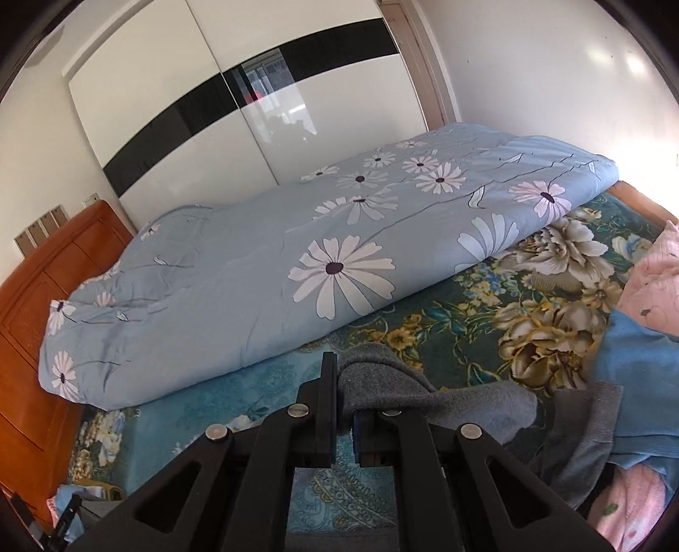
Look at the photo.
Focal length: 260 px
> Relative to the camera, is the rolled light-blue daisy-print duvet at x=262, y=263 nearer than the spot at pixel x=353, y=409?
No
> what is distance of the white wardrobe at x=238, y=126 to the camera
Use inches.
47 in
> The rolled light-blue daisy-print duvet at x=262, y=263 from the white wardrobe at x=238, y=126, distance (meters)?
1.15 m
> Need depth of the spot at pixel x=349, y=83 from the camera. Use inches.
45 in
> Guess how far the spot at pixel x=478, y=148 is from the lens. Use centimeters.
70 cm
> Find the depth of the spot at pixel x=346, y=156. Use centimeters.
142 cm
